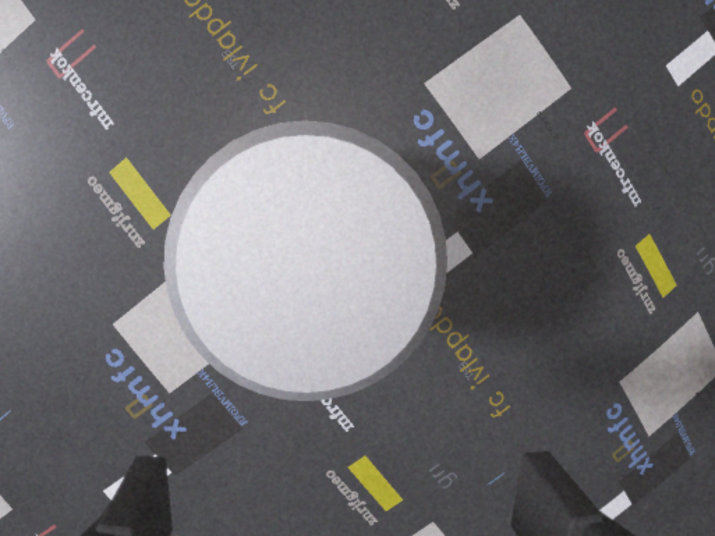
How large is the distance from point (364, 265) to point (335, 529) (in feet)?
0.609

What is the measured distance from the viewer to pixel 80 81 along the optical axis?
0.240 metres

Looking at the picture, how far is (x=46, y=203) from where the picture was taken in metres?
0.247

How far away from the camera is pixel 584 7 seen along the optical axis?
0.257m

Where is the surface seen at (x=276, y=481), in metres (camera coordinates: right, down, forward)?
(-0.037, 0.102, 0.277)

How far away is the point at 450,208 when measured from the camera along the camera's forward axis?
0.265 metres

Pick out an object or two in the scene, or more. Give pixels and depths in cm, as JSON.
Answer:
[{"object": "can", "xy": [305, 261], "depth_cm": 15.1}]

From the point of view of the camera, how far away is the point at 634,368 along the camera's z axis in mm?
287

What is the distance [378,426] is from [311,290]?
0.144 metres

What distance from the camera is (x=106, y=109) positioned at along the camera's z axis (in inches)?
9.58

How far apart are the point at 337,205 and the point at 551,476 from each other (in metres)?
0.081

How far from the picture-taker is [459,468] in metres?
0.285

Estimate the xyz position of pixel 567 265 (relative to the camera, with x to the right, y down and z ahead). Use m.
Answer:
(0.099, -0.001, 0.275)

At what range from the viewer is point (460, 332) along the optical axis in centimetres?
27.4
